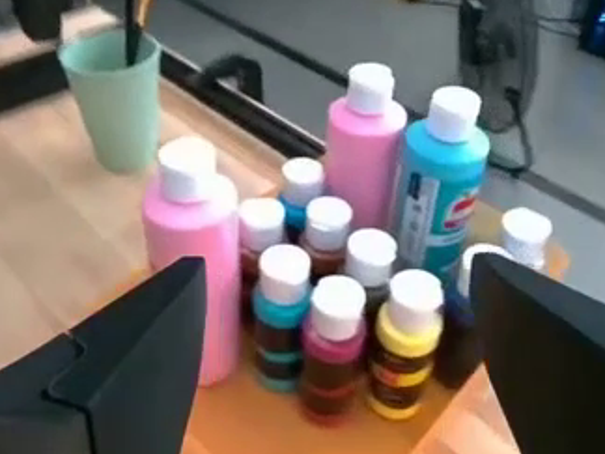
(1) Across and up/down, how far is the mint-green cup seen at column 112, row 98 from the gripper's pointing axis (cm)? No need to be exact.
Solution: The alignment correction needed for the mint-green cup seen at column 112, row 98 in the gripper's own frame is 16 cm to the left and 6 cm down.
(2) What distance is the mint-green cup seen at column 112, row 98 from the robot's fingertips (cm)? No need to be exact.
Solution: The separation between the fingertips and the mint-green cup seen at column 112, row 98 measures 42 cm.
